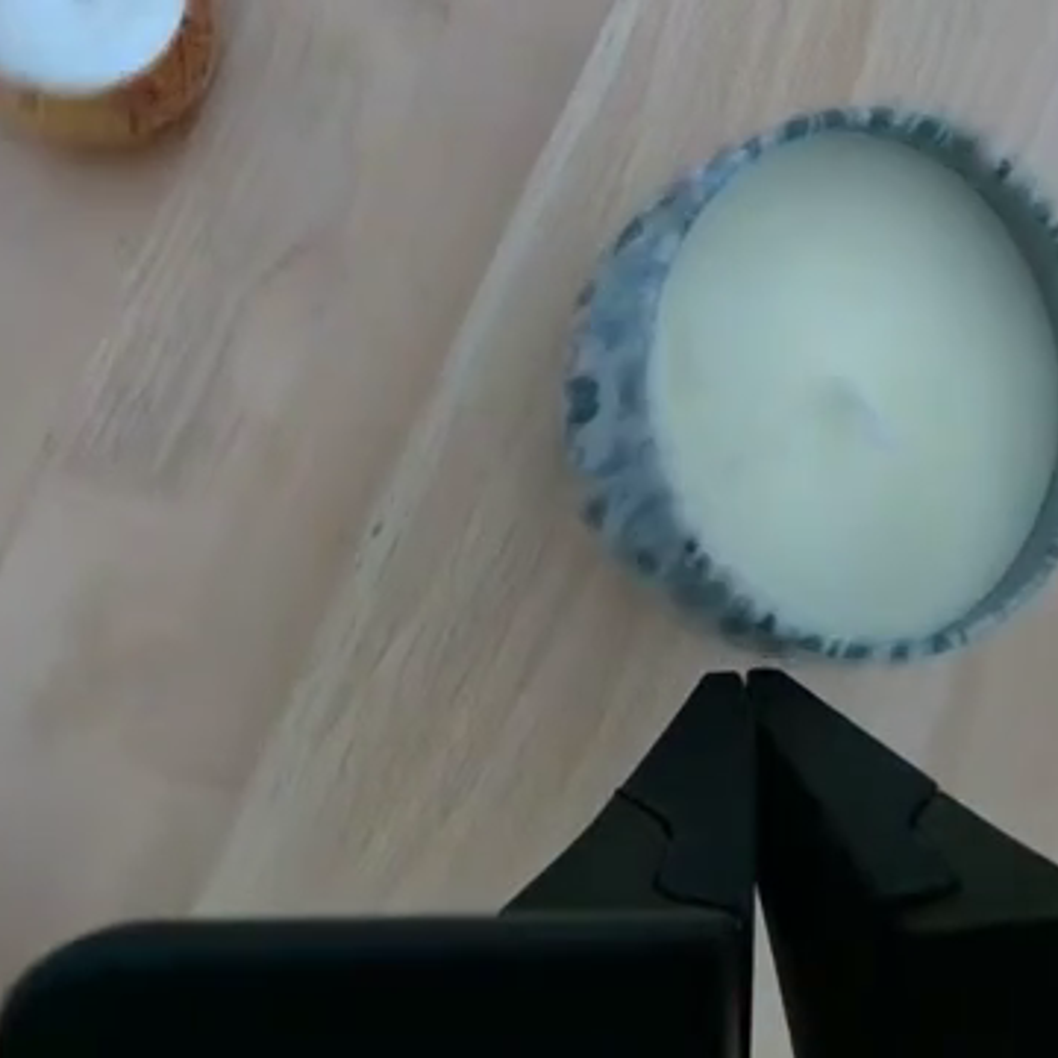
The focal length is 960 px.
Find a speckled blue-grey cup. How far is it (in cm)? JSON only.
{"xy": [633, 518], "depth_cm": 10.0}
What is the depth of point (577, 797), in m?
0.129
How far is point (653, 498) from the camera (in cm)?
9.8
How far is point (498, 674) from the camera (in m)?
0.125
